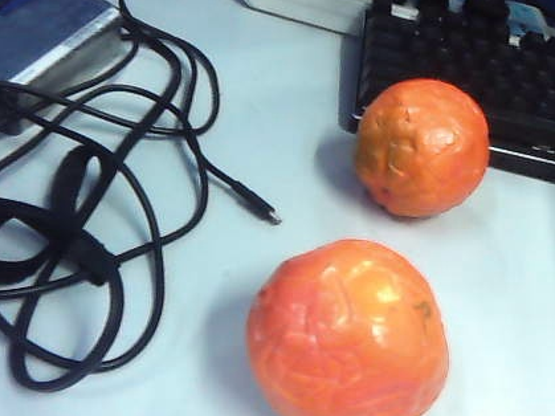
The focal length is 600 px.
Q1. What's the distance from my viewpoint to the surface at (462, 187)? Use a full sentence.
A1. The z-distance from the camera to the surface at (462, 187) is 314mm.

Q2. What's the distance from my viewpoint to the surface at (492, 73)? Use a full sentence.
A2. The z-distance from the camera to the surface at (492, 73) is 417mm.

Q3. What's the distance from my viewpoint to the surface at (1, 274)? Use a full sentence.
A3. The z-distance from the camera to the surface at (1, 274) is 262mm.

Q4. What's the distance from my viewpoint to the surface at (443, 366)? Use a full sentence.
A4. The z-distance from the camera to the surface at (443, 366) is 217mm.

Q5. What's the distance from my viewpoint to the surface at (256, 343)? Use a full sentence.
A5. The z-distance from the camera to the surface at (256, 343) is 219mm.

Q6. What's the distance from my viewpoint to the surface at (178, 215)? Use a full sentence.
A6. The z-distance from the camera to the surface at (178, 215) is 317mm.

